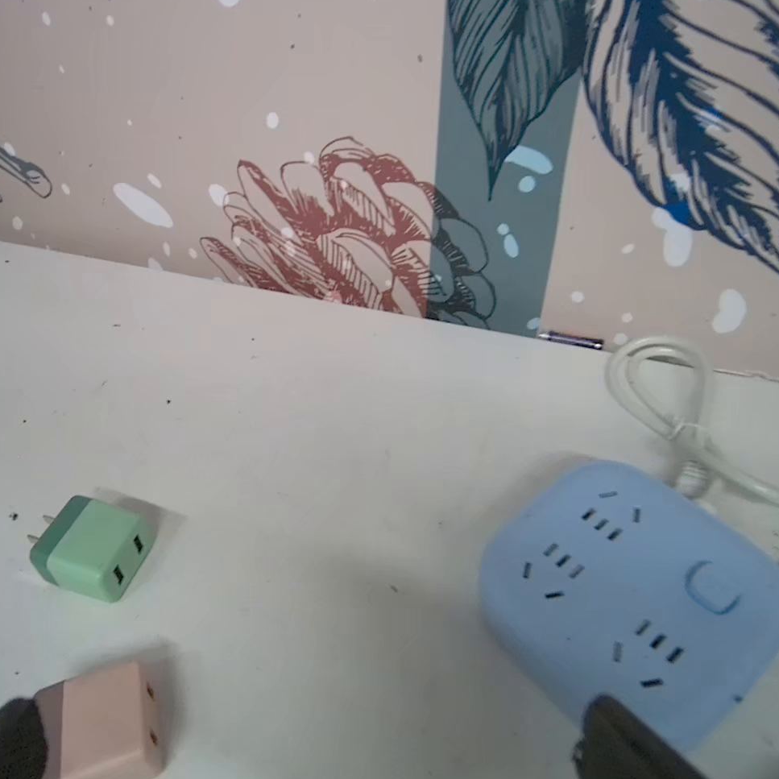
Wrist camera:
**Question:** To centre the green plug, which direction would be productive to pan, left or right?
A) left
B) right
**Answer:** A

**Question:** If the gripper's shell got scuffed by the green plug, which side, left or right in the camera's view, would the scuff most likely be on?
A) left
B) right
**Answer:** A

**Question:** If the camera pans steadily, which direction, left or right, makes the blue power strip drop out of view soonest?
A) left
B) right
**Answer:** A

